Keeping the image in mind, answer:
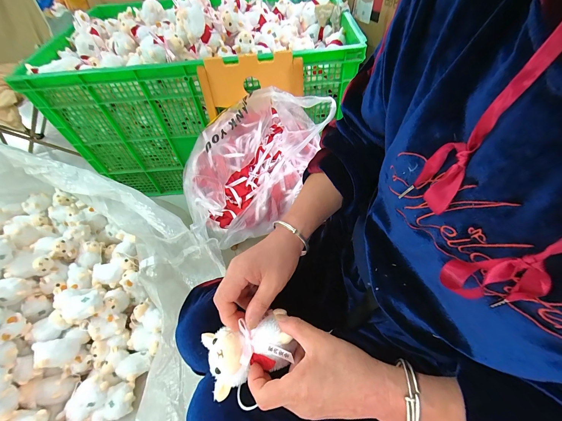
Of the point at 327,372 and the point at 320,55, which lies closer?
the point at 327,372

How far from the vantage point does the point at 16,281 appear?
0.625 metres

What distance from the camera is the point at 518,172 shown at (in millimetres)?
163

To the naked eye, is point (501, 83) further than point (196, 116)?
No

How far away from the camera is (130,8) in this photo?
934 mm

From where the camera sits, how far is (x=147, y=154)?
3.009 feet

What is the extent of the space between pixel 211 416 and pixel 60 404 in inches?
25.14

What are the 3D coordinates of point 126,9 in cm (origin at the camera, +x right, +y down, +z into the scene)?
(-58.8, -76.4, 95.2)

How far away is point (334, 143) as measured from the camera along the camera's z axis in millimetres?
388

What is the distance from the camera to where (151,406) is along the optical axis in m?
0.579

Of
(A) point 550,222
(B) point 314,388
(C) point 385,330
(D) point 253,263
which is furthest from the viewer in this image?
(C) point 385,330

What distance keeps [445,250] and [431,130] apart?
0.110 m

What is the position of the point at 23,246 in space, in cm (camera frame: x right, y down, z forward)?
(-79.0, 11.1, 76.7)

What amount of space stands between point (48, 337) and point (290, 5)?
1.366 metres

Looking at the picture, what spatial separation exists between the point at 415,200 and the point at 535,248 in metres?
0.098

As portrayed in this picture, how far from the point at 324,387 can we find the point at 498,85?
284 millimetres

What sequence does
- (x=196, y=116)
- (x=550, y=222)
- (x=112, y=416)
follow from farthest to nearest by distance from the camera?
(x=196, y=116) > (x=112, y=416) > (x=550, y=222)

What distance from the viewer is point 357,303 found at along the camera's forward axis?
14.96 inches

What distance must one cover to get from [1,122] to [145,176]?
0.502 m

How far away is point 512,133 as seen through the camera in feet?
0.529

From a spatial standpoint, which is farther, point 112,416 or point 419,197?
point 112,416

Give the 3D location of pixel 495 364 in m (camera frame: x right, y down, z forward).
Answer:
(0.201, 0.144, 0.235)

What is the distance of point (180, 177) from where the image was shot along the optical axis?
40.79 inches
